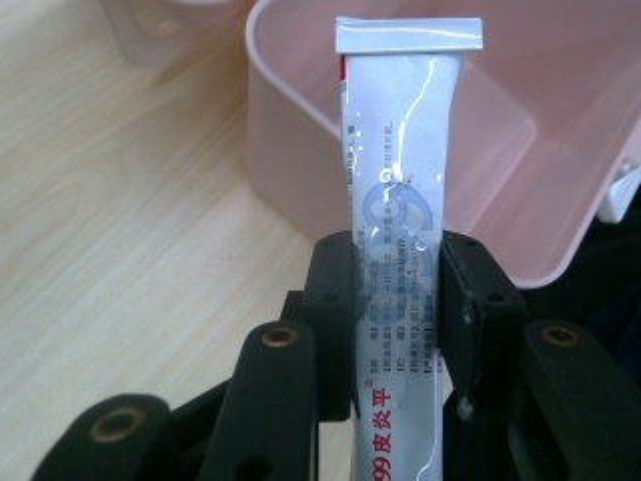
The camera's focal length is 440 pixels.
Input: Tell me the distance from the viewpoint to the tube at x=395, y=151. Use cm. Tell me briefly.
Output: Looks like 9.3 cm.
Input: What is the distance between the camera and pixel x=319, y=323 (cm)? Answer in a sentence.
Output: That's 7.5 cm.
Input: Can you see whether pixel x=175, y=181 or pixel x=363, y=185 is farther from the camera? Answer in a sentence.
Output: That would be pixel x=175, y=181.
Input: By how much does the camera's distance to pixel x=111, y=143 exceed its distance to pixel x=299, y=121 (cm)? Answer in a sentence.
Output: That's about 10.0 cm.
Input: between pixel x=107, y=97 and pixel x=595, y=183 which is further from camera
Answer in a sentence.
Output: Pixel x=107, y=97 is further.
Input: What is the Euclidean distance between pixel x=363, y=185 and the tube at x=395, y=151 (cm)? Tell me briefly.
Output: approx 1.0 cm
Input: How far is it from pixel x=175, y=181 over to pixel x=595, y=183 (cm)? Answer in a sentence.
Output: It's about 23.0 cm.
